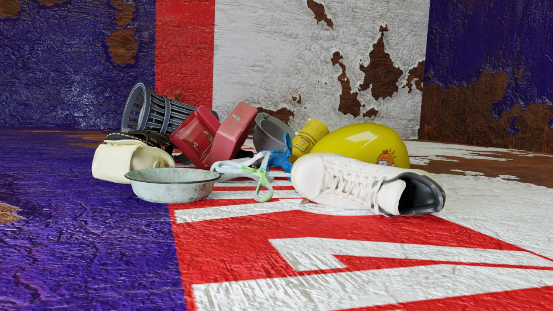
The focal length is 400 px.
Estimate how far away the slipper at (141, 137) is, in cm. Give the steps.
Edges: (107, 134), (174, 147)
Actual size parallel to the image plane ≈ 15.8 cm
Size in the image = √((174 - 107)² + (147 - 134)²) = 68 px
Depth = focal length × actual size / size in the image = 400 × 15.8 / 68 = 92.9 cm
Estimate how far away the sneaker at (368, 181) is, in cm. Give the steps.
Edges: (291, 171), (444, 201)
Actual size parallel to the image plane ≈ 23.9 cm
Size in the image = √((444 - 291)² + (201 - 171)²) = 156 px
Depth = focal length × actual size / size in the image = 400 × 23.9 / 156 = 61.3 cm
